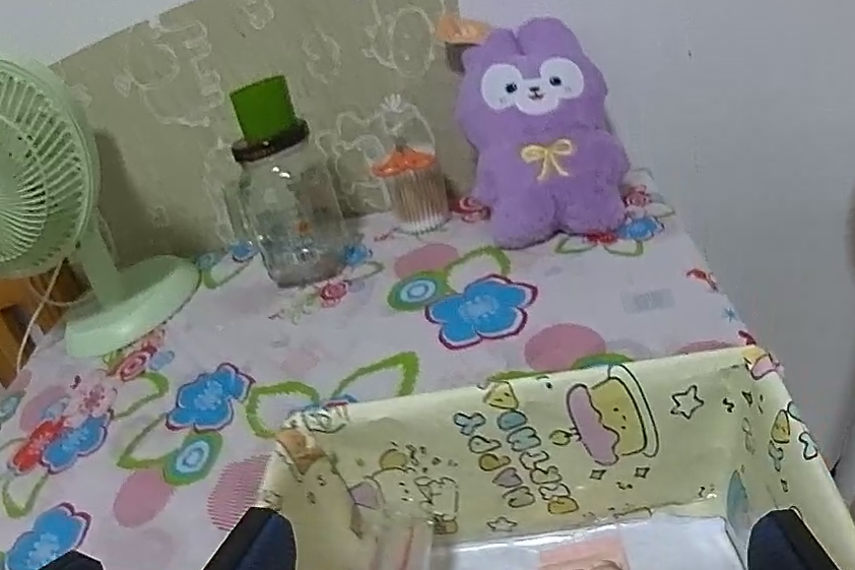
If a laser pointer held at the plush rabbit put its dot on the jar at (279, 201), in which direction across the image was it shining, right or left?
Left
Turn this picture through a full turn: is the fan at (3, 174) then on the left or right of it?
Left
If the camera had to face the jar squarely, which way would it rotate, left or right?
Left
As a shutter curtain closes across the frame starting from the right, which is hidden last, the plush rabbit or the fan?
The fan
